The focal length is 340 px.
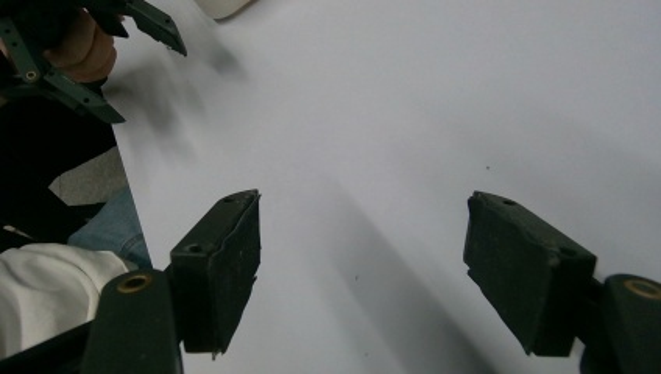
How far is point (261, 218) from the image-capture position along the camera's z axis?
0.18m

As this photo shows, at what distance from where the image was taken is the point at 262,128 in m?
0.22

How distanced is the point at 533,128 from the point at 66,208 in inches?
24.70

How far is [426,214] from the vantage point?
14.7 cm

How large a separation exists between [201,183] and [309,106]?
0.08 metres

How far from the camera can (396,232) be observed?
0.485 ft

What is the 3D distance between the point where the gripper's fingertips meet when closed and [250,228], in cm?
3.9

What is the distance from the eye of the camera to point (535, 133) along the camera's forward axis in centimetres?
14.7

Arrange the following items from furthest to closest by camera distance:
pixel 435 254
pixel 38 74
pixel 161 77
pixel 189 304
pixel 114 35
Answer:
pixel 161 77, pixel 114 35, pixel 38 74, pixel 435 254, pixel 189 304

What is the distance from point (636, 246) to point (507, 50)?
0.11 m

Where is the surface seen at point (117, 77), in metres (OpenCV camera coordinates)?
(-0.216, -0.112, 0.342)

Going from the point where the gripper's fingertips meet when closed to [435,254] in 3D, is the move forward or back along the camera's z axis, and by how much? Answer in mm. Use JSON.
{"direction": "forward", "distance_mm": 24}

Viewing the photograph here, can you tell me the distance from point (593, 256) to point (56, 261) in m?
0.44

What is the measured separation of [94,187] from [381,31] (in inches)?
61.90

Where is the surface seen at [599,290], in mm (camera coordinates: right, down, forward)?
(52, 20, 65)

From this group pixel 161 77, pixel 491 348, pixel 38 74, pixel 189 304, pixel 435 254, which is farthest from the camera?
pixel 161 77

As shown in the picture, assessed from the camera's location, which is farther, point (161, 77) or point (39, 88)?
point (161, 77)

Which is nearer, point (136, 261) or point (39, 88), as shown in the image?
point (39, 88)

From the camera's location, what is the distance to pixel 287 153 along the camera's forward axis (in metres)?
0.20

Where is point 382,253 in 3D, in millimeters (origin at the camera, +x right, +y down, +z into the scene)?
(23, 29, 145)

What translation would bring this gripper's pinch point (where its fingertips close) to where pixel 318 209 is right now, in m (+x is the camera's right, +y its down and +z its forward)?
(-0.014, 0.005, 0.057)

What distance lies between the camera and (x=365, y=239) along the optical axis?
15.2cm

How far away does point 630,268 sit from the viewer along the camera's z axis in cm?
11.1

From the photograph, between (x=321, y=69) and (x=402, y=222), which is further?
(x=321, y=69)

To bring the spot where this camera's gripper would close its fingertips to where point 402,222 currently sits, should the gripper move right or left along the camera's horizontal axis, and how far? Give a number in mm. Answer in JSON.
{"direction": "right", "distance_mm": 23}

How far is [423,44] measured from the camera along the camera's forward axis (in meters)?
0.20
